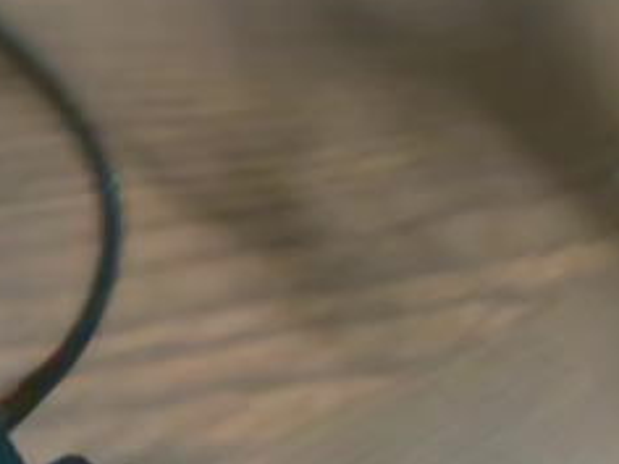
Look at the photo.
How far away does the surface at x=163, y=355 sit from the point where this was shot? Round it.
27 centimetres
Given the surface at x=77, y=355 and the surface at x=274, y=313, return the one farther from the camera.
the surface at x=274, y=313
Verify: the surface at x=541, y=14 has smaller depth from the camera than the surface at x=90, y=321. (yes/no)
no
